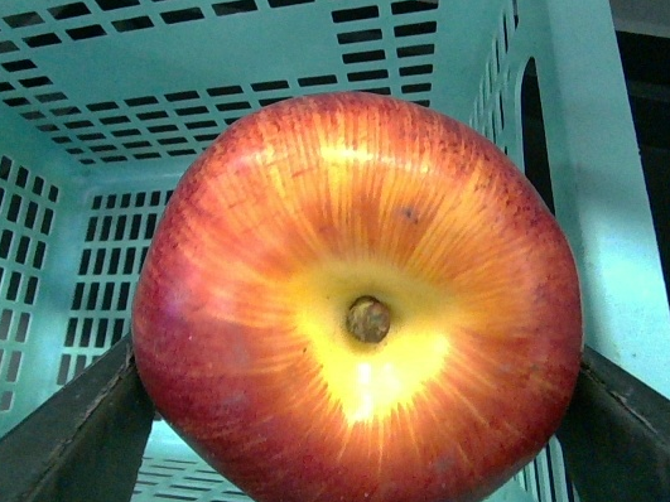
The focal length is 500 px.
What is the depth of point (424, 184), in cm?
7.0
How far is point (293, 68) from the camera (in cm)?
29.3
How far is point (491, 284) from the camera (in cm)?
7.1
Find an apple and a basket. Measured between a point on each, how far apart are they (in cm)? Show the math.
Apple: pixel (366, 309), depth ≈ 7.4 cm
Basket: pixel (612, 235), depth ≈ 12.1 cm
Difference in the image plane ≈ 6.6 cm
Depth difference = 12.1 − 7.4 = 4.7 cm
Total distance = √(difference in the image plane² + depth difference²) = √(6.6² + 4.7²) = 8.1 cm
